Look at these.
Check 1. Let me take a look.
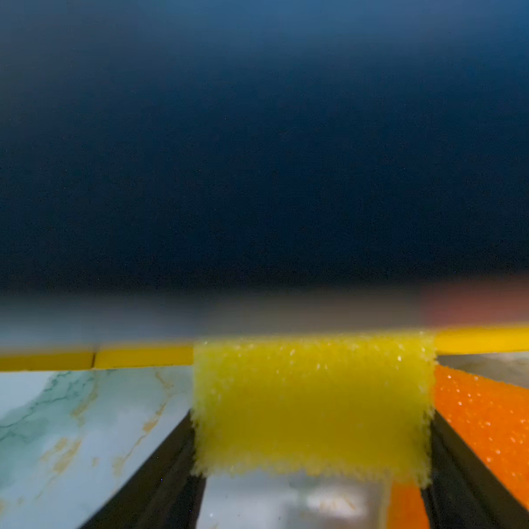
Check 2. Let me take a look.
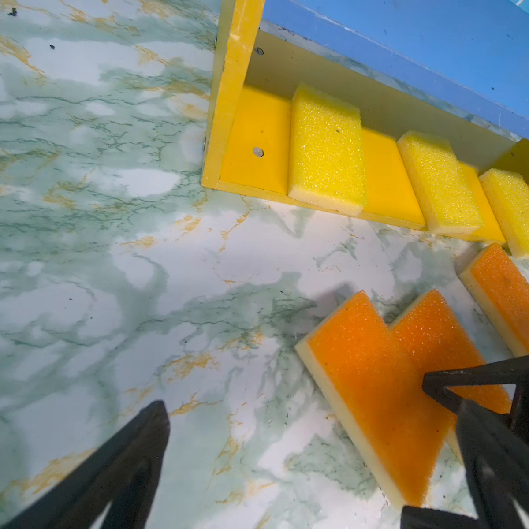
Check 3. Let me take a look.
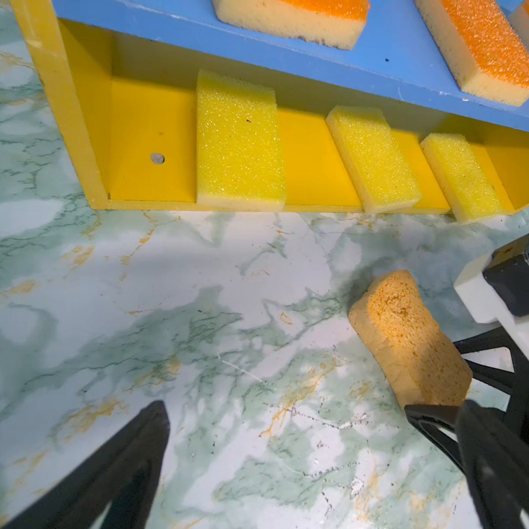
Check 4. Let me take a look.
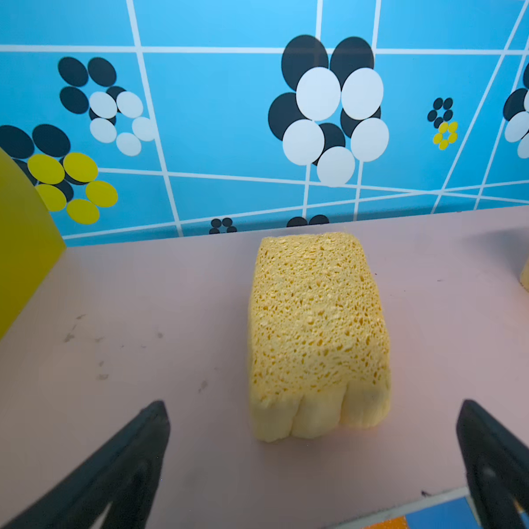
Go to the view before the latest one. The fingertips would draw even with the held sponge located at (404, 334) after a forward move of 12.3 centimetres.
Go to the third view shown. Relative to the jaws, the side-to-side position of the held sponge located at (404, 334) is 8.0 centimetres to the right.
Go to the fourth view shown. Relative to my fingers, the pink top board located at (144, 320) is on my left.
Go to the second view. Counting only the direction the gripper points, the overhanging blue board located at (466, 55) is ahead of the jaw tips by 16.8 centimetres.
